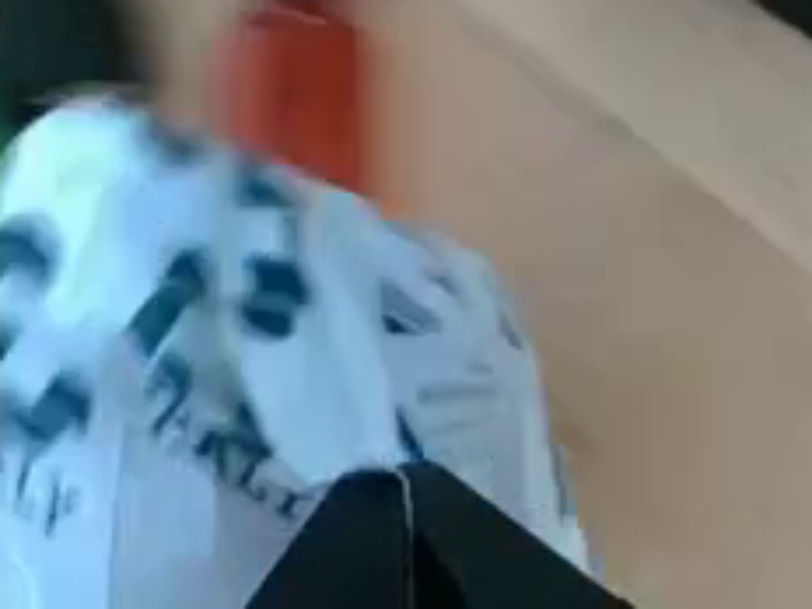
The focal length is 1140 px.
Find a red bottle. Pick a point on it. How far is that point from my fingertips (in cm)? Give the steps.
Where the fingertips would meet: pixel (384, 501), depth ≈ 11.0 cm
Red bottle: pixel (295, 85), depth ≈ 29.0 cm
Forward = object depth - fingertip depth = 29.0 - 11.0 = 18.0 cm
Right of the fingertips ≈ -0.6 cm
Down from the fingertips ≈ -7.4 cm
Straight-line distance = sqrt(forward^2 + right^2 + down^2) = sqrt(18.0^2 + (-0.6)^2 + (-7.4)^2) = 19.5 cm
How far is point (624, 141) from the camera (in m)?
0.29
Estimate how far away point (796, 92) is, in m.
0.28
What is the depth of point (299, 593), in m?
0.08
